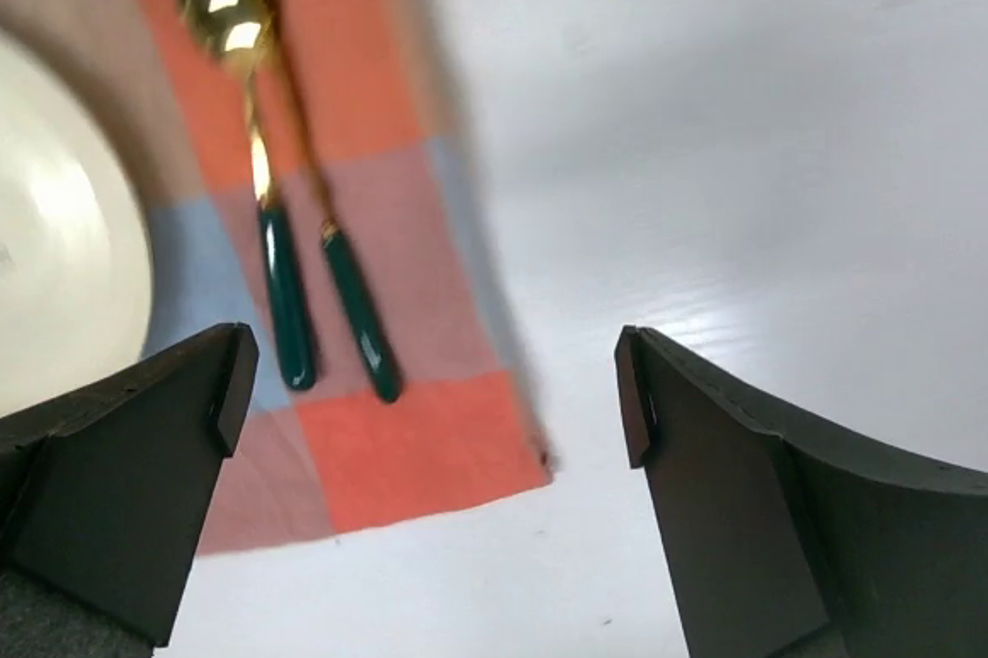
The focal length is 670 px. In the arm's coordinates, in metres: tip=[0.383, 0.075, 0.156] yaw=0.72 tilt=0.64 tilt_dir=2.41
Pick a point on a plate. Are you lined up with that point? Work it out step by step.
Plate: at (26, 262)
Spot straight below the gripper: (476, 227)
Error right in the picture ~ -0.202 m
Error up in the picture ~ -0.018 m
Picture right, in the arm's axes = (cos(yaw), sin(yaw)) = (cos(0.72), sin(0.72)) = (0.752, 0.659)
Picture up, in the arm's axes = (-sin(yaw), cos(yaw)) = (-0.659, 0.752)
Move = error right * picture right + error up * picture up = -0.202 * (0.752, 0.659) + (-0.018) * (-0.659, 0.752) = (-0.140, -0.147) m
Target = tip + move = (0.383, 0.075) + (-0.140, -0.147) = (0.243, -0.072) m
Length of the move = sqrt((-0.140)**2 + (-0.147)**2) = 0.203 m
Lined up (within 0.02 m)? 0.203 >= 0.02, so no
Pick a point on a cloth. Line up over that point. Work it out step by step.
Cloth: at (332, 461)
Spot straight below the gripper: (476, 227)
Error right in the picture ~ -0.067 m
Error up in the picture ~ -0.113 m
Picture right, in the arm's axes = (cos(yaw), sin(yaw)) = (cos(0.72), sin(0.72)) = (0.752, 0.659)
Picture up, in the arm's axes = (-sin(yaw), cos(yaw)) = (-0.659, 0.752)
Move = error right * picture right + error up * picture up = -0.067 * (0.752, 0.659) + (-0.113) * (-0.659, 0.752) = (0.024, -0.129) m
Target = tip + move = (0.383, 0.075) + (0.024, -0.129) = (0.407, -0.054) m
Length of the move = sqrt(0.024**2 + (-0.129)**2) = 0.131 m
Already lined up (within 0.02 m)? 0.131 >= 0.02, so no
